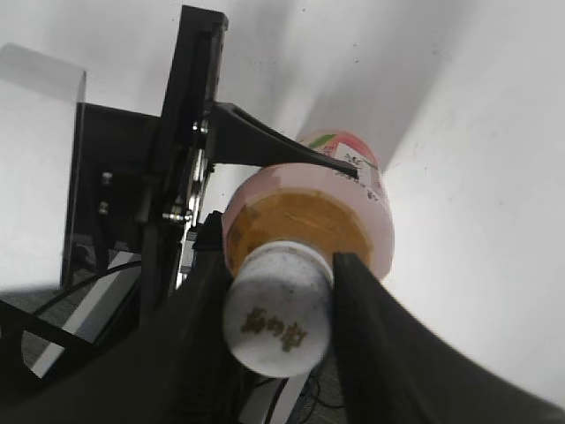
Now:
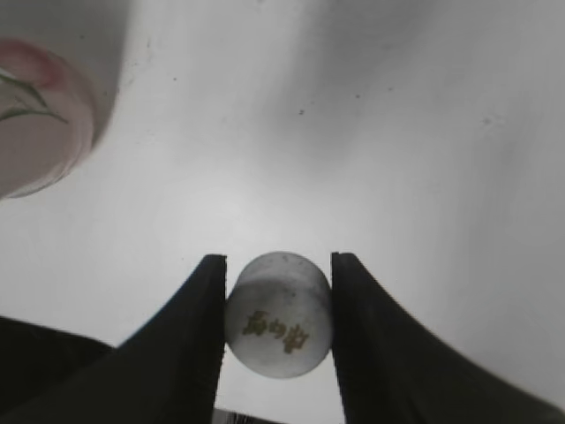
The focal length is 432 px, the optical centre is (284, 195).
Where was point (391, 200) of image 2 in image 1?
[544, 273]
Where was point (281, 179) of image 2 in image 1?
[474, 245]
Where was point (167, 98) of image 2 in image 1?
[416, 181]
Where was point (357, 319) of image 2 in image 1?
on the gripper
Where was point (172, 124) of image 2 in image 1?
[414, 197]
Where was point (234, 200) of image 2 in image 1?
[438, 251]
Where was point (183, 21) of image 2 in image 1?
[441, 141]
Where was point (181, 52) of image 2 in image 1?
[434, 158]
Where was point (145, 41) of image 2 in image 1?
[414, 147]
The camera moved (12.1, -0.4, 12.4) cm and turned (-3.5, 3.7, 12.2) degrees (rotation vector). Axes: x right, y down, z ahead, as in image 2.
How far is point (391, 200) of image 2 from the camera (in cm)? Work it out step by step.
Same point in image 1: (544, 273)
Lens distortion: small
Without the rotation = (544, 273) rotated by (3.5, -3.7, -12.2) degrees = (514, 193)
Parallax in x = 514 - 391 = 123 px
Pixels from centre = 514 - 284 = 230 px
Depth = (focal length * move right - pixels from centre * move ahead) / parallax = (432 * 12.1 - 230 * 12.4) / 123 = (5227.2 - 2852) / 123 = 2375.2 / 123 = 19.3 cm
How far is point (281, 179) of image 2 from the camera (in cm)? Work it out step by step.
Same point in image 1: (474, 245)
Lens distortion: small
Without the rotation = (474, 245) rotated by (3.5, -3.7, -12.2) degrees = (445, 181)
Parallax in x = 445 - 281 = 164 px
Pixels from centre = 445 - 284 = 161 px
Depth = (focal length * move right - pixels from centre * move ahead) / parallax = (432 * 12.1 - 161 * 12.4) / 164 = (5227.2 - 1996.4) / 164 = 3230.8 / 164 = 19.7 cm
